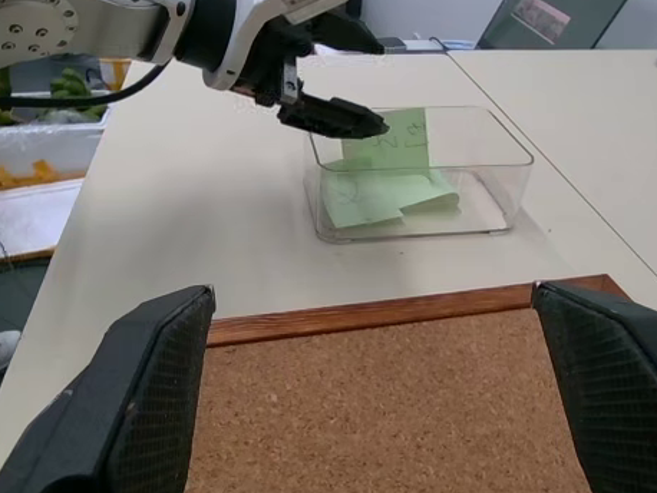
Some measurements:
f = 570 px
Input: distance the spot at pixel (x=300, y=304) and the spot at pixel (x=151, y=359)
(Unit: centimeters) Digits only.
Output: 28.4
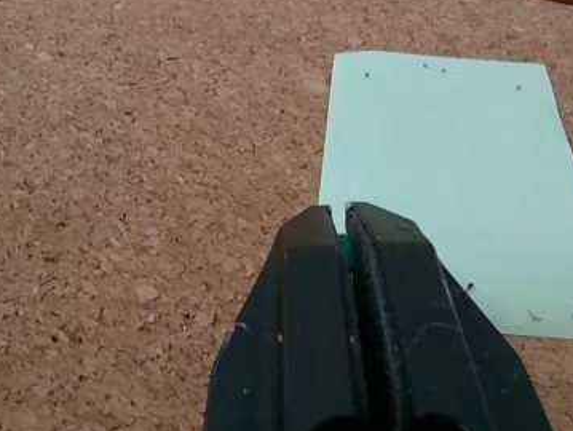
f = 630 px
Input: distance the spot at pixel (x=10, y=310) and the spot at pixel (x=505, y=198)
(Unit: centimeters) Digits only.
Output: 9.5
